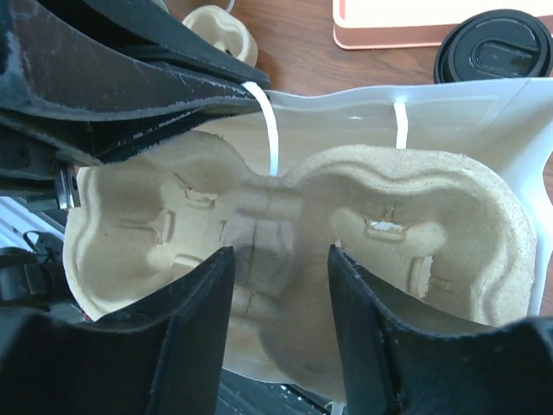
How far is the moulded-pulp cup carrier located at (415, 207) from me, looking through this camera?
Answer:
The depth is 144 mm.
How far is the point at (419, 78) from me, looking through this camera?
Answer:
The depth is 391 mm.
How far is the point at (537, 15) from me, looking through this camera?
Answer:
The depth is 334 mm.
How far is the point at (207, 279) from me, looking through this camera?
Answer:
The depth is 101 mm.
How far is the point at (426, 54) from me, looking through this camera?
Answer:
The depth is 389 mm.
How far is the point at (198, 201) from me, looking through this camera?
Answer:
The depth is 167 mm.
